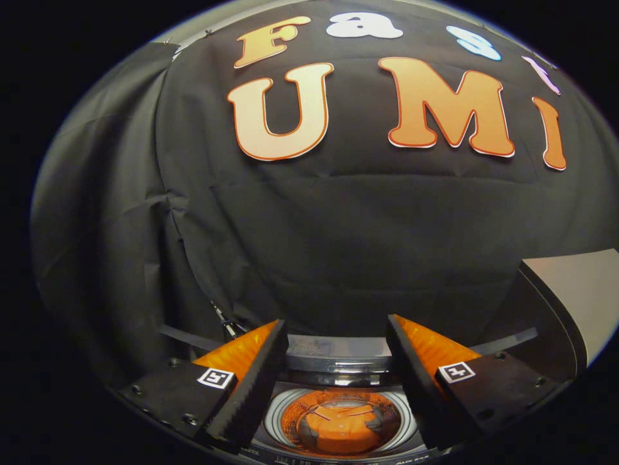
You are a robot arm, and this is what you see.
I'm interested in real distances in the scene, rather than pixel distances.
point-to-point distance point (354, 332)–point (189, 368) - 772 mm
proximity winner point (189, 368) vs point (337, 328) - point (189, 368)
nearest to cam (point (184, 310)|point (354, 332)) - point (184, 310)
